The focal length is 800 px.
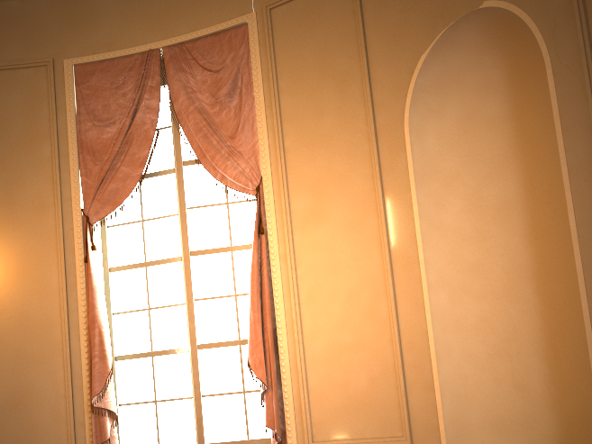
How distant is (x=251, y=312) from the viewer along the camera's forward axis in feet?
15.9

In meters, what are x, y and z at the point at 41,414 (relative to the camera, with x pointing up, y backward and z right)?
(-1.26, -5.11, -1.67)

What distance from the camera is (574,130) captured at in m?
3.63

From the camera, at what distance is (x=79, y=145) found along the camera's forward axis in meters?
5.51

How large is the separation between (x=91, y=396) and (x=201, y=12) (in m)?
2.65

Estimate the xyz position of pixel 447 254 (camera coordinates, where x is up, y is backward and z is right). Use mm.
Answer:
(-180, -4407, 829)

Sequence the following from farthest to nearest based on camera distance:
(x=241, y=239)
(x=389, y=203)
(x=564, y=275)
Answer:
(x=241, y=239) > (x=389, y=203) > (x=564, y=275)

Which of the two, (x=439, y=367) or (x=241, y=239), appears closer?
(x=439, y=367)

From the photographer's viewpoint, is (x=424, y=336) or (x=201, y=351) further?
(x=201, y=351)

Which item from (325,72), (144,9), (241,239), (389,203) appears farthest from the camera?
(144,9)

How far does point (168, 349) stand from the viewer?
5.31 metres

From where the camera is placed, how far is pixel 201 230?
5.32 meters

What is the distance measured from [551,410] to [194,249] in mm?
2451

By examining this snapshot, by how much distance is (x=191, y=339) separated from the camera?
5145 mm

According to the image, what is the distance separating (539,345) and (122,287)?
9.21 ft

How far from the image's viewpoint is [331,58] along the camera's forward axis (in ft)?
16.1

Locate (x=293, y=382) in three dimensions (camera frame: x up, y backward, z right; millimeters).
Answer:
(-964, -4743, -16)

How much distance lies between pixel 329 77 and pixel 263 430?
2.23m

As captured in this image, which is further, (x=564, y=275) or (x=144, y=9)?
(x=144, y=9)

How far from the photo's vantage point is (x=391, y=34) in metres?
4.64

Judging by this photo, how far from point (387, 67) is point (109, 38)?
6.94ft

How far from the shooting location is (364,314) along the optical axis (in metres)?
4.54

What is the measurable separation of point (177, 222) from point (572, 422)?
2.84 metres
